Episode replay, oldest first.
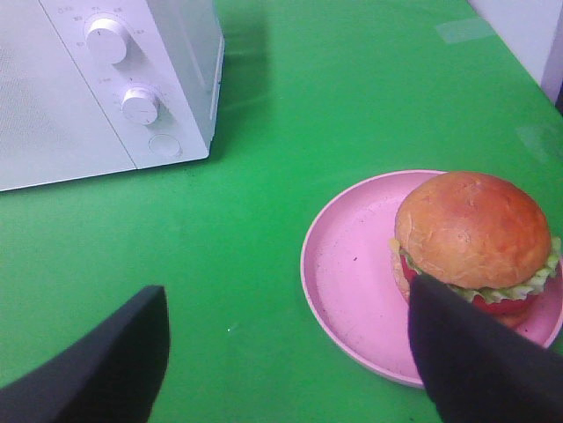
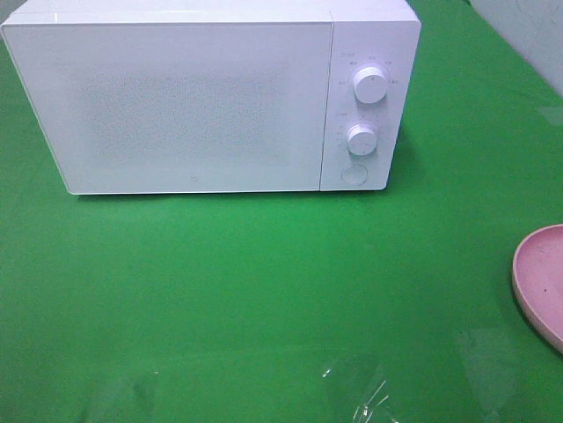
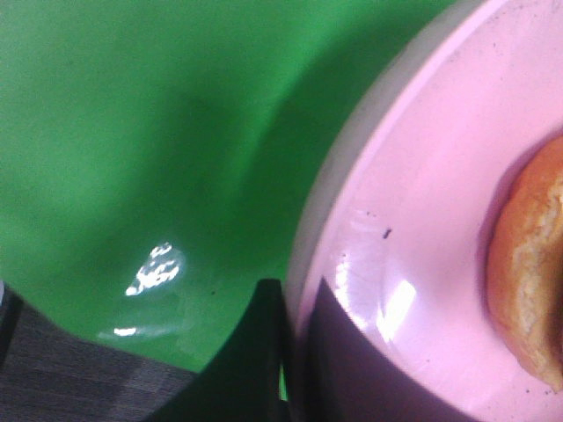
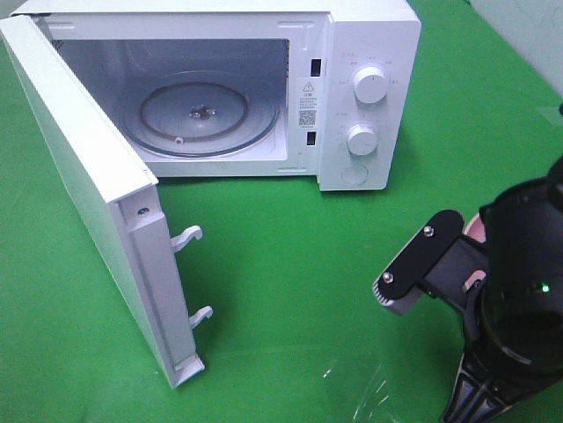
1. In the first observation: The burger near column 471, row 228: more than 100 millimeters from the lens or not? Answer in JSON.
{"result": true}
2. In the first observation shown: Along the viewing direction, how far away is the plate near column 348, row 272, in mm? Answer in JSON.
{"result_mm": 391}
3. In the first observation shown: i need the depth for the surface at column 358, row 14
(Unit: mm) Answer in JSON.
{"result_mm": 754}
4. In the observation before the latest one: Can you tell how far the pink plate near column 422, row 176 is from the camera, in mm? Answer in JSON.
{"result_mm": 126}
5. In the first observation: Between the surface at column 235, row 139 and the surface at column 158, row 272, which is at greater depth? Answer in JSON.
{"result": "surface at column 235, row 139"}
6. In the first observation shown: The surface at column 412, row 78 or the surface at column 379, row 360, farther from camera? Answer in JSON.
{"result": "surface at column 412, row 78"}
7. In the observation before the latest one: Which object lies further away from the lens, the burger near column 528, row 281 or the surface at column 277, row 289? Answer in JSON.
{"result": "burger near column 528, row 281"}
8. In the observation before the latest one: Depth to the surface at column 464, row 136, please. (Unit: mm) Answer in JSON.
{"result_mm": 126}
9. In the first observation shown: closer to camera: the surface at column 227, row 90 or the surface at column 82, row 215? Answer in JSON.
{"result": "surface at column 82, row 215"}
